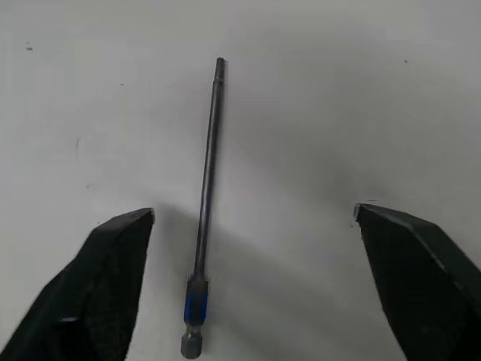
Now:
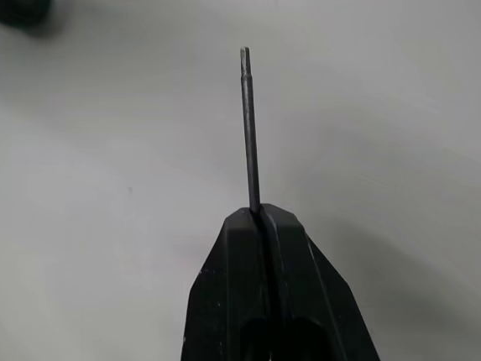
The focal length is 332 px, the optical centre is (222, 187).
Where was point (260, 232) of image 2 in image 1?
on the gripper
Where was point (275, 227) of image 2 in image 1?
on the gripper
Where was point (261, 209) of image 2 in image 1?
on the gripper
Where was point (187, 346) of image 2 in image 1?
on the gripper
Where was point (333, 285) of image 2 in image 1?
on the gripper
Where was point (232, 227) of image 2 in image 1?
on the gripper
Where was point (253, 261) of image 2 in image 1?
on the gripper
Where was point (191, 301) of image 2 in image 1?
on the gripper
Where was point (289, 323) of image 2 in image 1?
on the gripper
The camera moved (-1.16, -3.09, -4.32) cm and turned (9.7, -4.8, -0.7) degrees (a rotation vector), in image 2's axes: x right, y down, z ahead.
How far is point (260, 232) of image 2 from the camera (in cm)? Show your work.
Same point in image 1: it moves with the camera, so can't triangulate
Depth by eye ≈ 8.1 cm
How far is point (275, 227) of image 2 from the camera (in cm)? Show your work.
Same point in image 1: it moves with the camera, so can't triangulate
Depth by eye ≈ 7.5 cm
